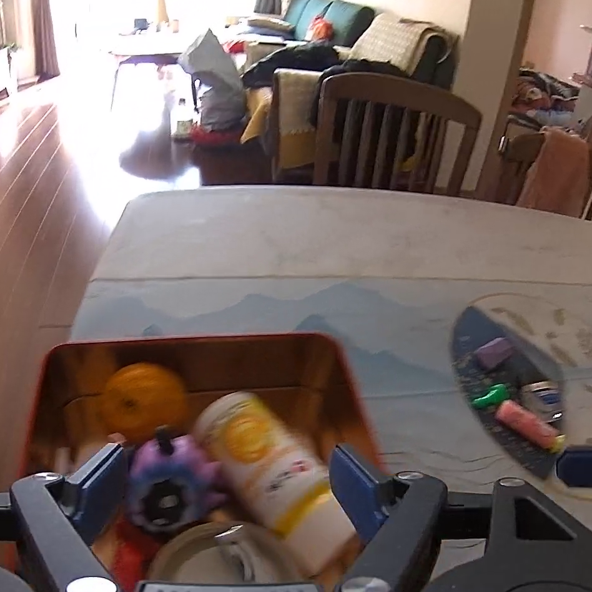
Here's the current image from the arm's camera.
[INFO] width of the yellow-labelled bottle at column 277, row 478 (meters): 0.044
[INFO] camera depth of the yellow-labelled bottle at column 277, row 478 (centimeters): 22.7
